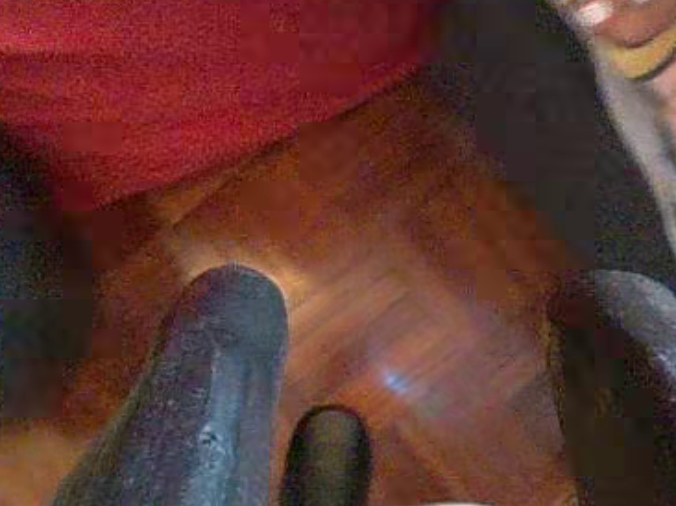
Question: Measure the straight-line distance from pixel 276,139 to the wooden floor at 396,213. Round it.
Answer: around 12 centimeters

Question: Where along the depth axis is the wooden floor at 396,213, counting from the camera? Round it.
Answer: around 66 centimeters

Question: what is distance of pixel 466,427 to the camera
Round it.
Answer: around 63 centimeters

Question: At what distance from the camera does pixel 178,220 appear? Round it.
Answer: around 65 centimeters

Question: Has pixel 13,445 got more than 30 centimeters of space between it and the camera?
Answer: yes

